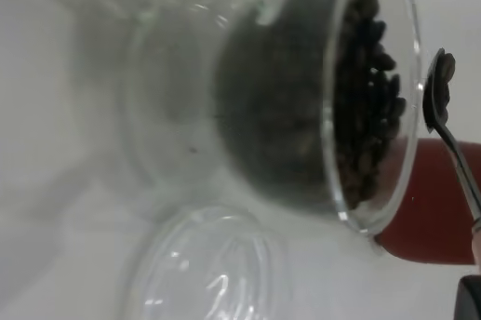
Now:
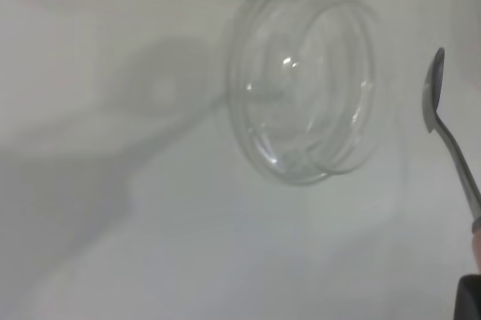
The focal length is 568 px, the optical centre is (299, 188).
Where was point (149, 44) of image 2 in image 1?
[34, 287]
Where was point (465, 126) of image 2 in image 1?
[353, 291]
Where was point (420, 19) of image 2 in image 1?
hidden
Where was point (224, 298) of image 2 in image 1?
out of view
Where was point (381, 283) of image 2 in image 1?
out of view
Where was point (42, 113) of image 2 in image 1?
out of view
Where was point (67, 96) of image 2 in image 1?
out of view
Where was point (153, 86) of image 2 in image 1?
out of view
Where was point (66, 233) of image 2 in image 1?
out of view
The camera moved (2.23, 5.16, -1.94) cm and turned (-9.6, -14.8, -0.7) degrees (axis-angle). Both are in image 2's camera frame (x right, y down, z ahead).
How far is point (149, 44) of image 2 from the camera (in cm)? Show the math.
In image 1: (34, 287)
Lens distortion: small
Corrected for the turn = (34, 287) rotated by (9.6, 14.8, 0.7) degrees = (199, 184)
Shift in y = 184 - 44 = 140 px
Pixels from centre = 184 - 188 = -4 px
Depth = (focal length × move down - pixels from centre × move ahead) / shift = (568 × 5.16 - (-4) × (-1.94)) / 140 = (2930.88 - 7.76) / 140 = 2923.12 / 140 = 20.9 cm
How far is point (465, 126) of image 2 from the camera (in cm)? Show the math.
In image 1: (353, 291)
Lens distortion: small
Corrected for the turn = (353, 291) rotated by (9.6, 14.8, 0.7) degrees = (506, 199)
Shift in y = 199 - 126 = 73 px
Pixels from centre = 199 - 188 = 11 px
Depth = (focal length × move down - pixels from centre × move ahead) / shift = (568 × 5.16 - 11 × (-1.94)) / 73 = (2930.88 - (-21.34)) / 73 = 2952.22 / 73 = 40.4 cm
